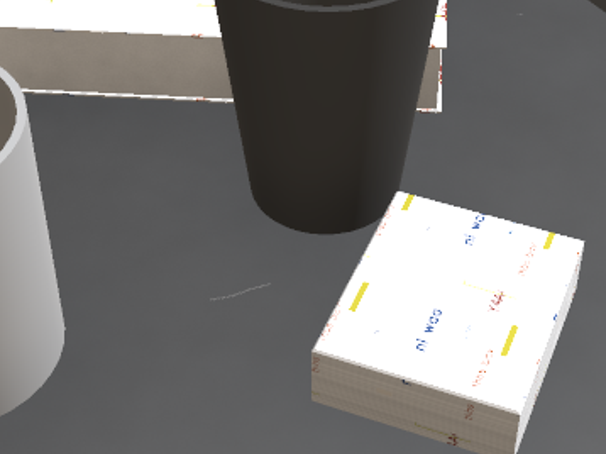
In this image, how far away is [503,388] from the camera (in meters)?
0.455

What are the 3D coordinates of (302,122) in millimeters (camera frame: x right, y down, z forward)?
(0, -37, 499)

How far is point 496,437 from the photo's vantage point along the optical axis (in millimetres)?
460

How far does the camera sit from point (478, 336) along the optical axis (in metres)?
0.471

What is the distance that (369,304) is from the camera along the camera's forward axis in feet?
1.581

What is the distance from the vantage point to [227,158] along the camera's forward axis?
57.8 cm

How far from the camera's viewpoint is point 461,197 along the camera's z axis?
560 mm

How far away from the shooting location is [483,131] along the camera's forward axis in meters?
0.589

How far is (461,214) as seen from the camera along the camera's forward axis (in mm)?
514

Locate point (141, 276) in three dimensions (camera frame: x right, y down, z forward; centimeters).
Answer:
(-6.0, 1.9, 53.0)

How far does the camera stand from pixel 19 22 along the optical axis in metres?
0.587
